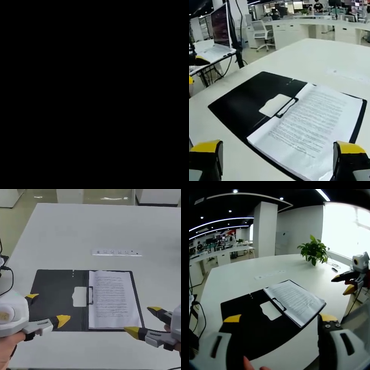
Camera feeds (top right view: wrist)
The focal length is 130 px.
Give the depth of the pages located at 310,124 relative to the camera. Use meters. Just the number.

0.315

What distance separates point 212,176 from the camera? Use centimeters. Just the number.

8.4

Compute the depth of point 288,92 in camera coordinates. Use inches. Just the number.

18.2

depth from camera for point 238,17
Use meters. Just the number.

3.767

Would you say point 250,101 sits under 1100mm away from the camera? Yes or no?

yes

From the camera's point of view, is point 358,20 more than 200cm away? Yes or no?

yes

